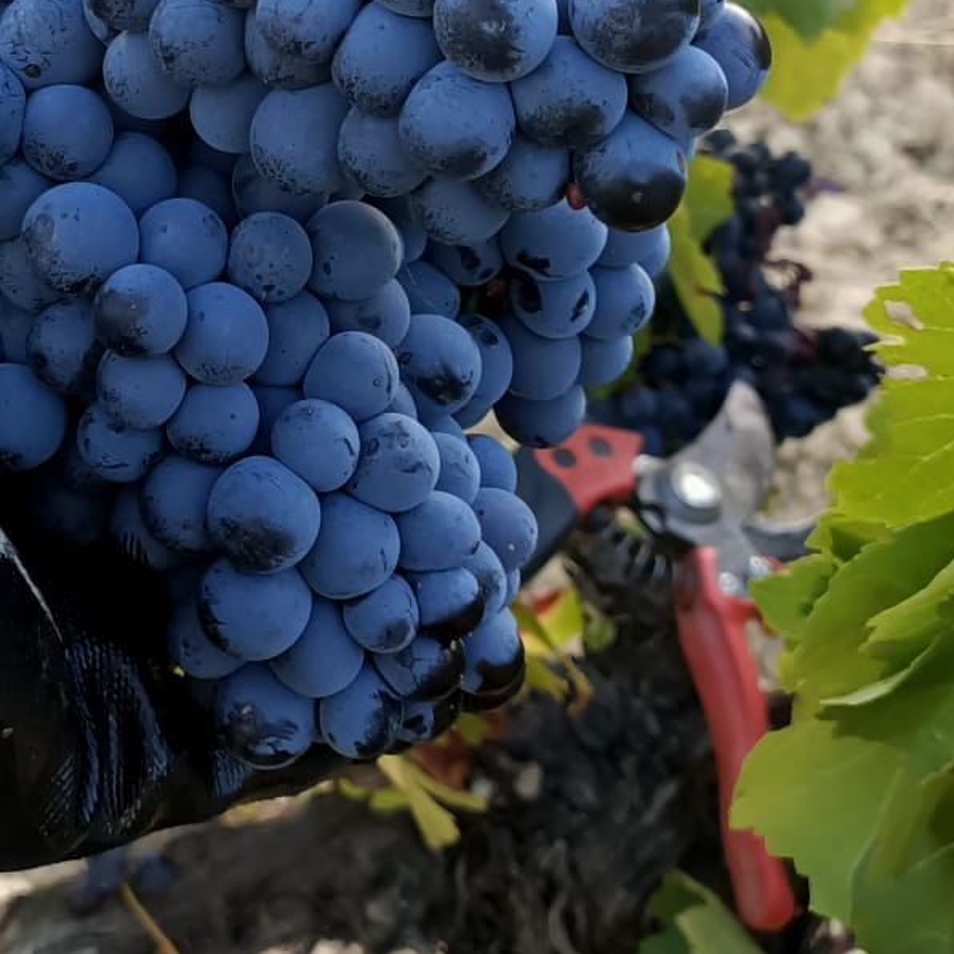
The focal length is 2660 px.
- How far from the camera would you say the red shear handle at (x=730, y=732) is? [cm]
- around 61.7 centimetres
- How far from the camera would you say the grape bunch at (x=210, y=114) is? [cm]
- around 37.9 centimetres
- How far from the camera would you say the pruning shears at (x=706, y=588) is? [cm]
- around 62.7 centimetres
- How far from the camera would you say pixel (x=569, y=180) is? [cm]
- around 36.1 centimetres
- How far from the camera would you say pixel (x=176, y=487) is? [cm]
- around 39.2 centimetres
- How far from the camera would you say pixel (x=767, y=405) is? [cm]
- around 70.0 centimetres
